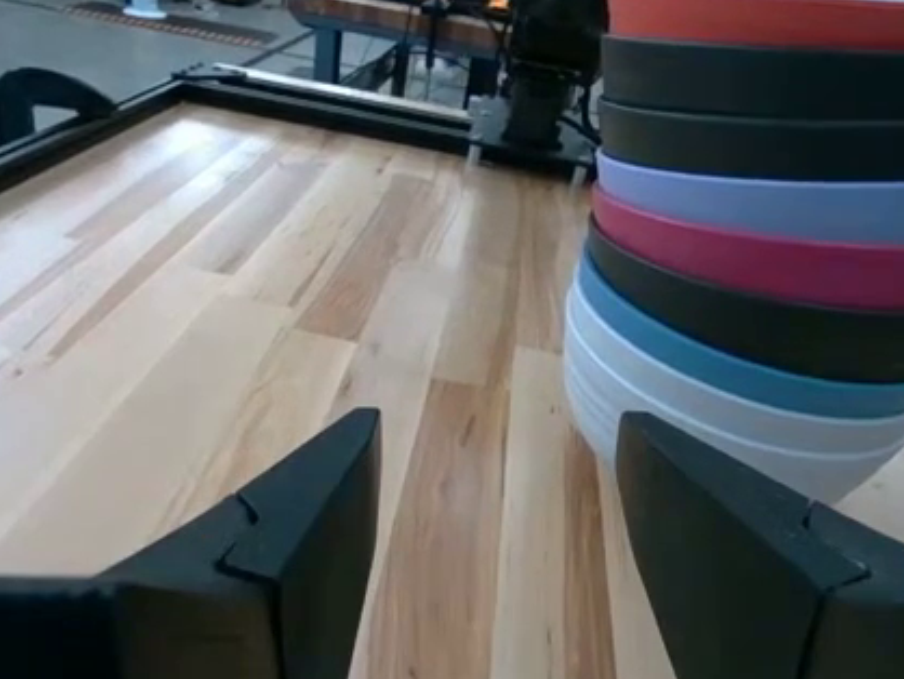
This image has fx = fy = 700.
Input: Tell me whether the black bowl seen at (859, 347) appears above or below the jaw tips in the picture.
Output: above
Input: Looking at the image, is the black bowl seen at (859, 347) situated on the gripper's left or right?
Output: right
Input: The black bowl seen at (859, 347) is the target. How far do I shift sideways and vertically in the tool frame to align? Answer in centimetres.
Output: 12.0 cm right / 2.7 cm down
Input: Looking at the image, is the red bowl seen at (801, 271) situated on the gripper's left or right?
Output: right
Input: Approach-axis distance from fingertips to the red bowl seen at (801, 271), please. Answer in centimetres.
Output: ~11.1 cm
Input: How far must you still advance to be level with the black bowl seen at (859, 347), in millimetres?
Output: ~108 mm
